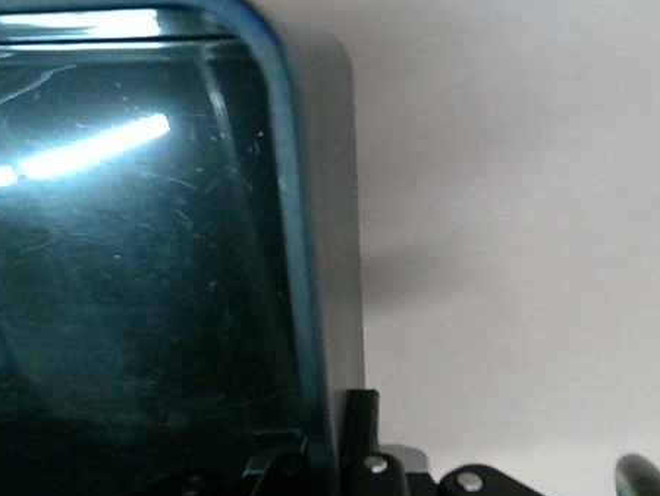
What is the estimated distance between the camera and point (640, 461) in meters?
0.29

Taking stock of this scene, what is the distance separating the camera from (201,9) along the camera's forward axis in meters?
0.10

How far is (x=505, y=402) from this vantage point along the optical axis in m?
0.28

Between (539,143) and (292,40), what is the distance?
0.15m

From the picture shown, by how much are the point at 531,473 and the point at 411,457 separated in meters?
0.07

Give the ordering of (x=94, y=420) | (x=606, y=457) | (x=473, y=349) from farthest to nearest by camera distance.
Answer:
(x=606, y=457) → (x=473, y=349) → (x=94, y=420)

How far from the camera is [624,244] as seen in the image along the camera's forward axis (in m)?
0.24

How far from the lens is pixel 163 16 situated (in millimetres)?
166

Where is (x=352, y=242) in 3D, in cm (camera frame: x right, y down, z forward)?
(0.7, -0.2, 16.0)

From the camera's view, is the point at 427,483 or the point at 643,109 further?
the point at 643,109

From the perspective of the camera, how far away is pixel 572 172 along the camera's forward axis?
0.22 metres

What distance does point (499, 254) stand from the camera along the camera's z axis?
0.24 metres

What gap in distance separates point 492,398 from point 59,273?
0.20 metres

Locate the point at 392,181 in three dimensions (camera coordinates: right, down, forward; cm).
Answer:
(2.6, -2.7, 23.1)

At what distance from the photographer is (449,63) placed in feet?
0.68

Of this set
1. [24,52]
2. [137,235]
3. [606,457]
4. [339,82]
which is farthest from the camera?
[606,457]

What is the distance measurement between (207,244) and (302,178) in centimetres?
11.4

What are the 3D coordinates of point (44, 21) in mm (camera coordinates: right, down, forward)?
(-84, -67, 171)

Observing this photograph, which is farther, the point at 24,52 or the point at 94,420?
the point at 94,420

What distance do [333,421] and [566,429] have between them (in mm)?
209

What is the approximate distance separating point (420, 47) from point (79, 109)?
11.9 cm

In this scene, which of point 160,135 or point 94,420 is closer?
point 160,135

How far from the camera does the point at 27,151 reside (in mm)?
193
